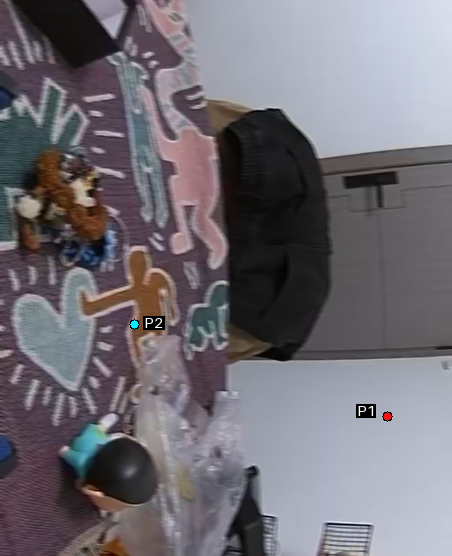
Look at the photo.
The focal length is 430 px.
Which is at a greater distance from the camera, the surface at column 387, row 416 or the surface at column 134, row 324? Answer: the surface at column 387, row 416
